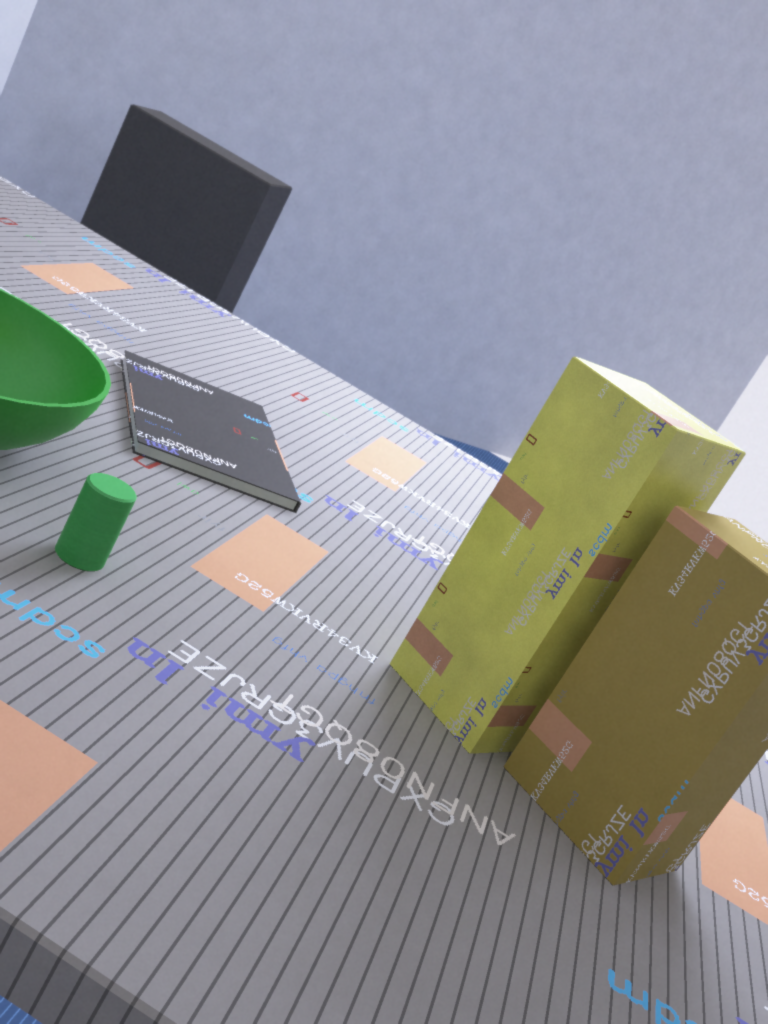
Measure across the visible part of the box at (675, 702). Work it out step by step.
Physical size: about 10.4 cm
Edge pixels: (584, 643), (759, 758)
Apparent size = sqrt((759 - 584)^2 + (758 - 643)^2) = 209 px
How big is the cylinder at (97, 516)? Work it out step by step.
Physical size: about 4.9 cm
Edge pixels: (74, 567), (115, 478)
Apparent size = sqrt((115 - 74)^2 + (567 - 478)^2) = 98 px
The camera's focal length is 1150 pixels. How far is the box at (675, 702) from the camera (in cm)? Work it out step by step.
Distance from the camera = focal length * physical size / apparent size = 1150 * 10.4 / 209 = 57.2 cm
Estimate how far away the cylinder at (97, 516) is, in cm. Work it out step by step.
Distance from the camera = focal length * physical size / apparent size = 1150 * 4.9 / 98 = 57.5 cm
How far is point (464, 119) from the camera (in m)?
4.306
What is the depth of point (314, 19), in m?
3.847
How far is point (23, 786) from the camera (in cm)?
42.1
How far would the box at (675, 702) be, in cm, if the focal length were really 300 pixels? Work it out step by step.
Distance from the camera = focal length * physical size / apparent size = 300 * 10.4 / 209 = 14.9 cm
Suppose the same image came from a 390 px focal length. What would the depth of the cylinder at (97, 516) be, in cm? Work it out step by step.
Distance from the camera = focal length * physical size / apparent size = 390 * 4.9 / 98 = 19.5 cm
